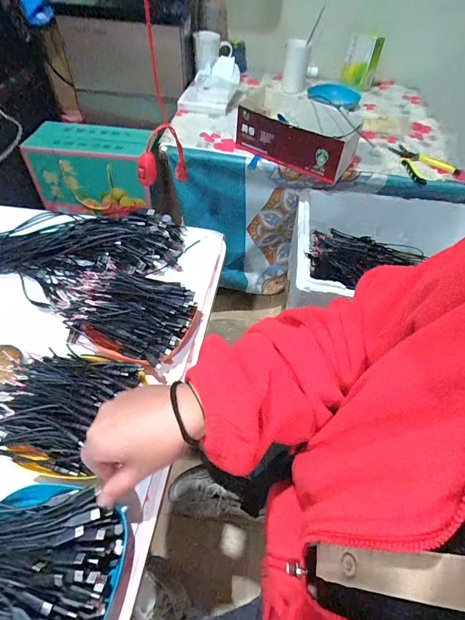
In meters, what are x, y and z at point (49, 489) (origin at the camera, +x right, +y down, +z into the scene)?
(-0.179, 0.176, 0.356)

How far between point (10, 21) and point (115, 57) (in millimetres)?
252

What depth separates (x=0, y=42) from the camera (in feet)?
2.977

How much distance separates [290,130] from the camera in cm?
72.4

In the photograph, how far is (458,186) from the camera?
2.646ft

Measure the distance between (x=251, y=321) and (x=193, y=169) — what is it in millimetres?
528

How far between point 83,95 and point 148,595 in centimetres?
125.1

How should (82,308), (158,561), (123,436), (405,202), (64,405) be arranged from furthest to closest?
(405,202) > (158,561) > (82,308) > (64,405) > (123,436)

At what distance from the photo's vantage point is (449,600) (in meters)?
0.179

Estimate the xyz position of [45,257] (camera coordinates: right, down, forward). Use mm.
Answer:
(-301, -85, 581)

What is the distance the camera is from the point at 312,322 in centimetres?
36.5

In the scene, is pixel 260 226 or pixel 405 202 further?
pixel 260 226

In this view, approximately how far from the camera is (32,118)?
105.8 centimetres

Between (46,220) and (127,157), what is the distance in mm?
365

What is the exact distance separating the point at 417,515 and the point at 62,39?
1.212 meters

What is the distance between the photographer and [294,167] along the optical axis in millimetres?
777

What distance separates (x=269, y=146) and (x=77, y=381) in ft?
2.087

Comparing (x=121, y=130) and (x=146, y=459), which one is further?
(x=121, y=130)

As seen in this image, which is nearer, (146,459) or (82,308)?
(146,459)

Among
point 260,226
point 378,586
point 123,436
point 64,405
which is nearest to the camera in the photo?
point 378,586

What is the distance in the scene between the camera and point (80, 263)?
578 mm

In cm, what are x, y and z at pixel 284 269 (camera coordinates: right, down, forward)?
(16.1, -12.4, 109.1)

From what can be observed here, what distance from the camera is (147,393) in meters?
0.316
